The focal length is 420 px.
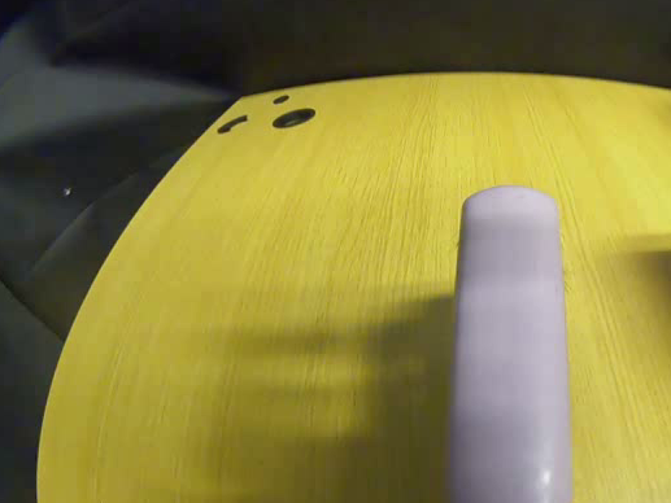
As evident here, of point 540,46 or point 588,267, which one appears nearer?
point 588,267

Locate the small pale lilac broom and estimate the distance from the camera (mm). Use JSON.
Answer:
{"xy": [510, 364], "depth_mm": 102}

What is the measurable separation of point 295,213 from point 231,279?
0.271 ft

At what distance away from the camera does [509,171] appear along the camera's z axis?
33.0cm

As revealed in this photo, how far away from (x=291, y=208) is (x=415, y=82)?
1.016ft

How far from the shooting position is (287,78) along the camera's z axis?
60.3 cm

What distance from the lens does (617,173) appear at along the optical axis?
0.302m

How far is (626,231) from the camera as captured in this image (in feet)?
0.814

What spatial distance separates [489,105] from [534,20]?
17.4 cm

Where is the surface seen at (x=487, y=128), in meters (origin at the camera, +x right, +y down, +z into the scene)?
(0.144, -0.148, 0.395)

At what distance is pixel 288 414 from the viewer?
219 mm

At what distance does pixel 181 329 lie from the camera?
294 millimetres

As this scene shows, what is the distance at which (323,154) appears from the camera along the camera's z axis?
0.419 metres

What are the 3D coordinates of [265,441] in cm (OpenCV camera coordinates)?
(-4.8, 11.3, 21.0)

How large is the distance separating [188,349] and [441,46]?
0.511 meters

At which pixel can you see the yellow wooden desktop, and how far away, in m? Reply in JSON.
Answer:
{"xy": [265, 364], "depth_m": 0.249}

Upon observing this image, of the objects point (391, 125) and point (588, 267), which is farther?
point (391, 125)

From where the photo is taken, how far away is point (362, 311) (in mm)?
256

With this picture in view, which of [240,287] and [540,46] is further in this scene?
[540,46]
